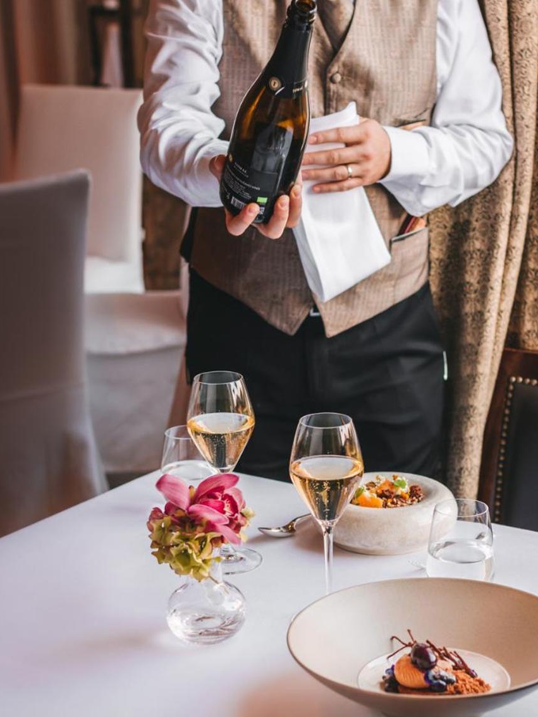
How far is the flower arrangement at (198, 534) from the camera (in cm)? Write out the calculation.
Edges: (200, 480), (200, 582)
True size ≈ 9.8 cm
Apparent size = 582 - 480 = 102 px
Focal length ≈ 1130 px
Depth = focal length × true size / apparent size = 1130 × 9.8 / 102 = 108.6 cm
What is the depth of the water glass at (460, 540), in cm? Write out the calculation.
Edges: (460, 499), (460, 578)
True size ≈ 8.2 cm
Apparent size = 578 - 499 = 79 px
Depth = focal length × true size / apparent size = 1130 × 8.2 / 79 = 117.3 cm
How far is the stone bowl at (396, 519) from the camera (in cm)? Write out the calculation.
Edges: (334, 544), (452, 497)
True size ≈ 14.7 cm
Apparent size = √((452 - 334)² + (544 - 497)²) = 127 px
Depth = focal length × true size / apparent size = 1130 × 14.7 / 127 = 130.8 cm
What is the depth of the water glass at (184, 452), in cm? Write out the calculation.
Edges: (166, 429), (201, 480)
True size ≈ 7.5 cm
Apparent size = √((201 - 166)² + (480 - 429)²) = 62 px
Depth = focal length × true size / apparent size = 1130 × 7.5 / 62 = 136.7 cm
